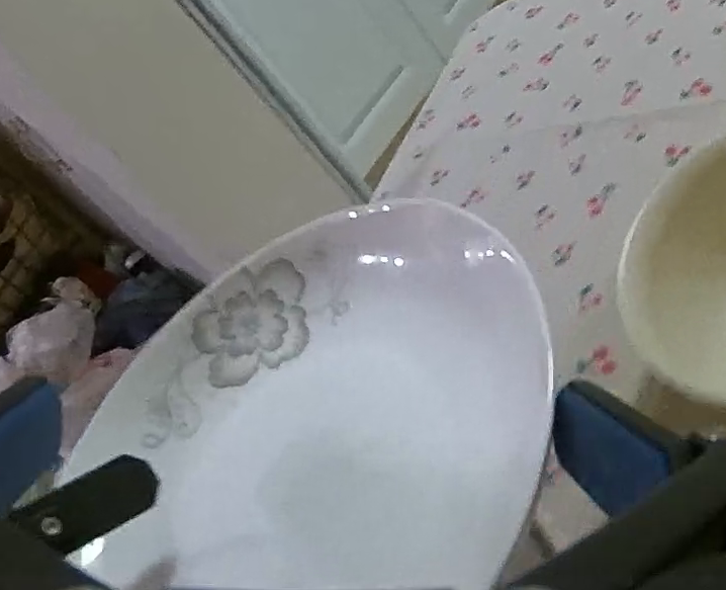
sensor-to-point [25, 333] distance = 101.0 centimetres
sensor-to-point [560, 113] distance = 35.3 centimetres
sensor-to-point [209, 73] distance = 87.3 centimetres
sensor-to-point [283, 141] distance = 94.8 centimetres
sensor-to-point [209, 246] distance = 91.6 centimetres
